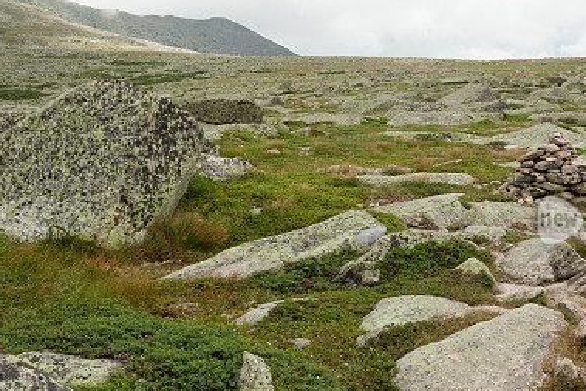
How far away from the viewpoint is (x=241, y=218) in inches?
733

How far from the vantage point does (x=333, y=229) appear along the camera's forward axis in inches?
650

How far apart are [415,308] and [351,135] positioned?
101 feet

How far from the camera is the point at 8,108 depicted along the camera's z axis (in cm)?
3288

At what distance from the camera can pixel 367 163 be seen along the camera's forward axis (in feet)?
101

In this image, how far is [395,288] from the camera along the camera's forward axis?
43.6 ft

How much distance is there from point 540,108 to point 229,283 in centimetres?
4831

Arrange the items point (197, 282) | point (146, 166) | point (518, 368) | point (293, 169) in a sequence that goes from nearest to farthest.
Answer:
point (518, 368) < point (197, 282) < point (146, 166) < point (293, 169)

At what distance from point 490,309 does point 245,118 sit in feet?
128

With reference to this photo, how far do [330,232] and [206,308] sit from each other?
509 centimetres

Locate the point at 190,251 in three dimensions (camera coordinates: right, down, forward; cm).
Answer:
(-295, 162, 1645)

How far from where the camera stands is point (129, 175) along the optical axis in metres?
16.2

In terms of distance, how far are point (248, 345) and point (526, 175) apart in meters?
16.8

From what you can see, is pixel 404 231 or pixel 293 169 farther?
pixel 293 169

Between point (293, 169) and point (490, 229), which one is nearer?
point (490, 229)

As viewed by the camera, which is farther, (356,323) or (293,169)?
(293,169)

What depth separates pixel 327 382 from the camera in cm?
861

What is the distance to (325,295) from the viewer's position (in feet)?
43.1

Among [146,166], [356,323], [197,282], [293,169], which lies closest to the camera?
[356,323]

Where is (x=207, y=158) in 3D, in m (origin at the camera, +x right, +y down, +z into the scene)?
(-3.42, -1.45, 23.02)

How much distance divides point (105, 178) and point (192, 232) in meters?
2.91

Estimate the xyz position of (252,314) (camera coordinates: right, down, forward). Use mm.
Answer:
(-831, 2441, 11696)

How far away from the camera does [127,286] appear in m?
12.2
